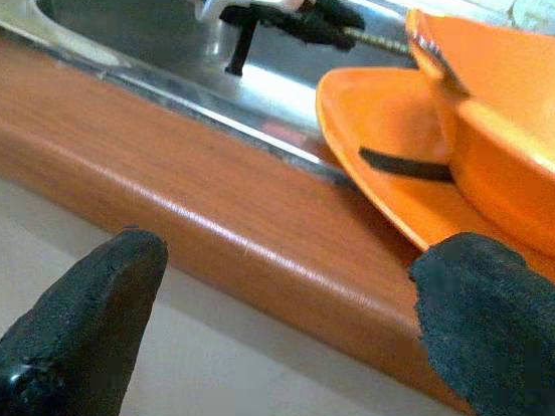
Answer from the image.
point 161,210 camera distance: 6.7 in
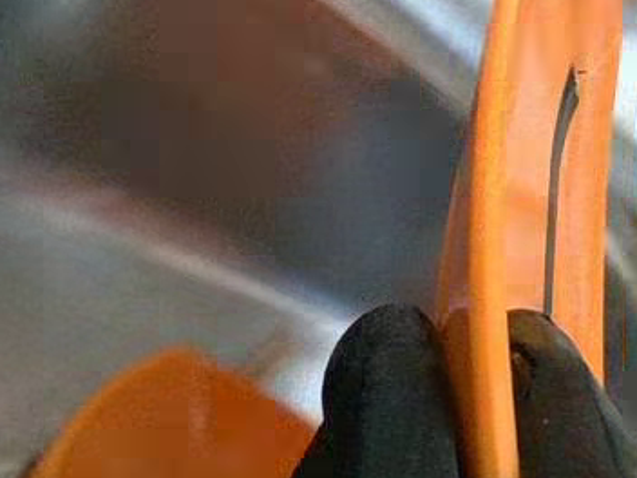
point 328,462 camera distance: 2.5 in
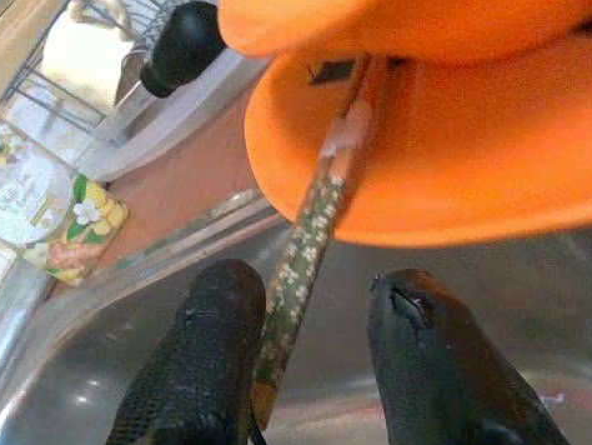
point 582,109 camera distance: 4.9 in
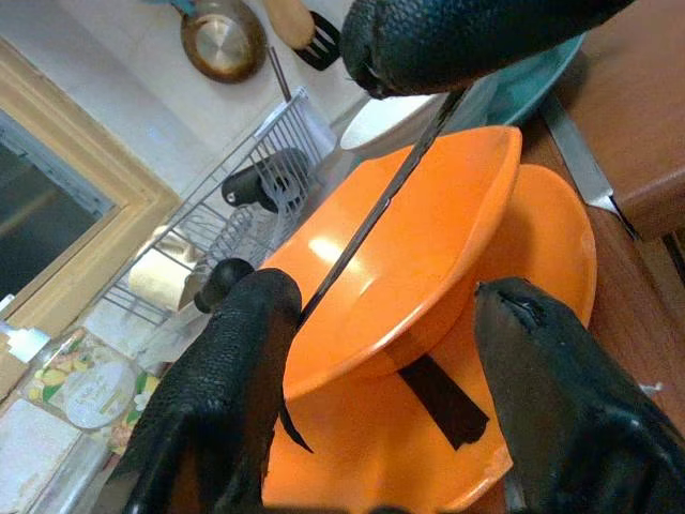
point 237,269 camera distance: 17.1 in
